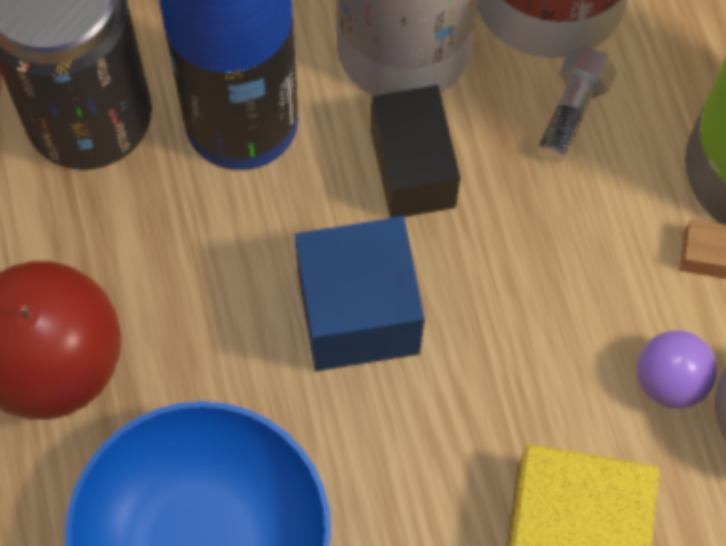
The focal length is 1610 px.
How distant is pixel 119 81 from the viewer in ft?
2.64

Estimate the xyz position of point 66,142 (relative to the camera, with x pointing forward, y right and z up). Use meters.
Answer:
(0.838, -0.155, 0.068)

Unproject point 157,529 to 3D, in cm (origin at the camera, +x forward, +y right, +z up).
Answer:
(80.3, -10.3, -12.8)

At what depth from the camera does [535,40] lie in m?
0.89

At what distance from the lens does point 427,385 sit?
0.84 metres

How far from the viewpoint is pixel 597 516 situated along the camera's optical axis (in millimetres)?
777

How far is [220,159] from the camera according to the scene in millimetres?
868

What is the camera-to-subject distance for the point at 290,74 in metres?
0.82

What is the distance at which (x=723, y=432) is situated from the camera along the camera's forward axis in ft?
2.61

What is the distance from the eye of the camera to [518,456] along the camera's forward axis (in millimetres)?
823

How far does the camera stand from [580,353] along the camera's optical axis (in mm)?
843

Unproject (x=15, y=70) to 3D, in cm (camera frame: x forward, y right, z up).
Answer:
(77.4, -16.7, 9.8)
